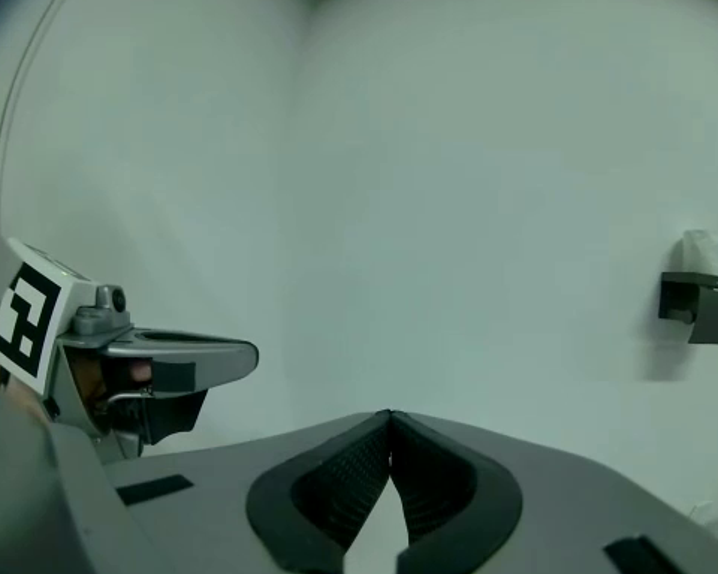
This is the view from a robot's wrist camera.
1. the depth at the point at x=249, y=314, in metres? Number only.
0.663
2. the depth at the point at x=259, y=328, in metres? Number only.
0.693
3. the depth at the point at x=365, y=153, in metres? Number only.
0.578
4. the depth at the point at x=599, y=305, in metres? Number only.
0.303
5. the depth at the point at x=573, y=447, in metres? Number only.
0.307
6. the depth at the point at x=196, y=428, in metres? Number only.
0.481
